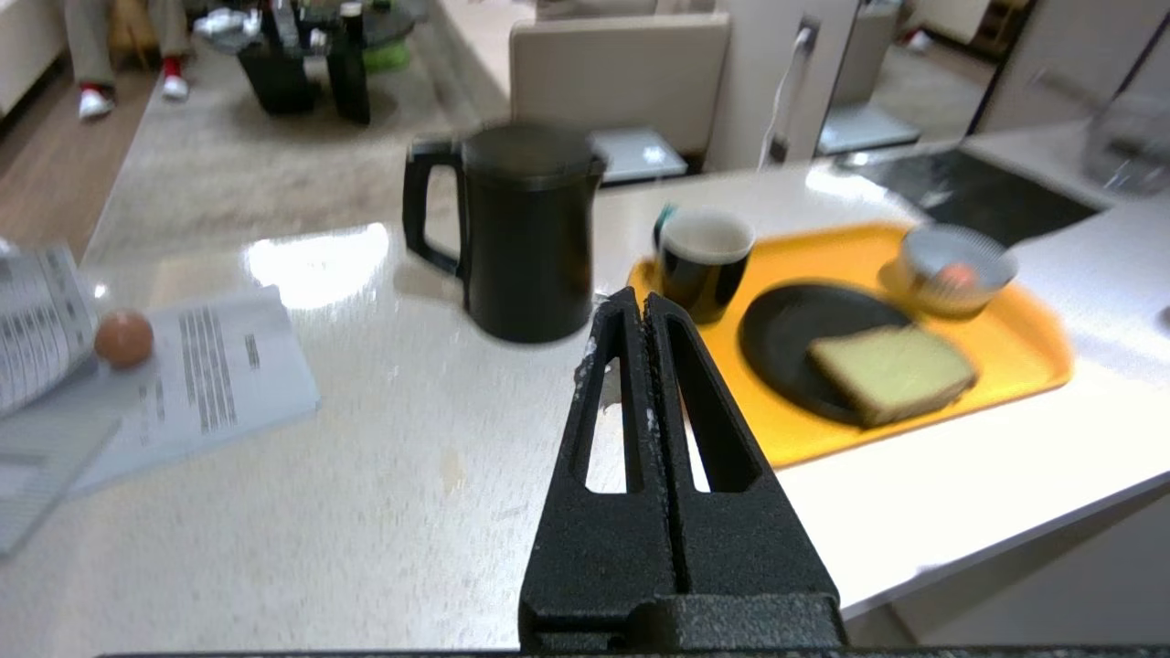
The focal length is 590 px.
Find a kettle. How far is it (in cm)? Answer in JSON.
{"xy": [529, 232], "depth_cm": 51.7}
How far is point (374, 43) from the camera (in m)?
2.715
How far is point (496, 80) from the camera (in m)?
2.303
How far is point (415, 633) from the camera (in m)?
0.394
